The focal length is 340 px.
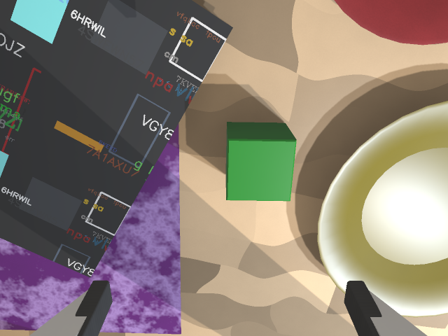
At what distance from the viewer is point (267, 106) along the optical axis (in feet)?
0.794

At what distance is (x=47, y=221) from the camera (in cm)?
25.8

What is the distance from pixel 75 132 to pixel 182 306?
0.186 meters

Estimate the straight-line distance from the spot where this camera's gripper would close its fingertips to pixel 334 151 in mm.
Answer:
171

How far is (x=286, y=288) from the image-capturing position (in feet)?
1.004

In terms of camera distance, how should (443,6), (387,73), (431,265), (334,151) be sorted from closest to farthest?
(443,6)
(387,73)
(334,151)
(431,265)

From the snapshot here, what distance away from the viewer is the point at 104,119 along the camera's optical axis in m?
0.227

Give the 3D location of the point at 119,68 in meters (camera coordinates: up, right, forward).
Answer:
(0.064, -0.066, 0.215)

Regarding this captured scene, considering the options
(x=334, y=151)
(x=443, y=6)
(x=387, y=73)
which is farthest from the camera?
(x=334, y=151)

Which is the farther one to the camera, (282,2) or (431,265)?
(431,265)

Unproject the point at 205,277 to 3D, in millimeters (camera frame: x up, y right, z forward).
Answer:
(-98, -17, 301)

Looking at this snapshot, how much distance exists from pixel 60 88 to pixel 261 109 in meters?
0.136

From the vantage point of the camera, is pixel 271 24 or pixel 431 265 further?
pixel 431 265

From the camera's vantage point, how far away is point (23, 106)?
0.734 ft

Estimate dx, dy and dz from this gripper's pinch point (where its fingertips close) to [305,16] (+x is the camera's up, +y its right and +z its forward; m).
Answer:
(0.142, 0.052, 0.103)

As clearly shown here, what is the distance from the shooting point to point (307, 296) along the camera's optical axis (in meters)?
0.310

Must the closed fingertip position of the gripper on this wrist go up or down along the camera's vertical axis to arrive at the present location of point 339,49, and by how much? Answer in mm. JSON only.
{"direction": "up", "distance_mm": 123}

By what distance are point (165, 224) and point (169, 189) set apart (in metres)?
0.033

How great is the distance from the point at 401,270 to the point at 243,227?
14.4cm

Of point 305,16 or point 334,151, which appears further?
point 334,151

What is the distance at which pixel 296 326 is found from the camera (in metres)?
0.324

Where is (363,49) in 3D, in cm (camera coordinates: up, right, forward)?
(8.0, 9.4, 22.8)

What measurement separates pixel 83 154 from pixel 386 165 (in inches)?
8.76

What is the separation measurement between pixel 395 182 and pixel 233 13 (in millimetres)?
174

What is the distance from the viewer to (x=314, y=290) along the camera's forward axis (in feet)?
1.008

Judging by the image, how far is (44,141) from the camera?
9.18 inches
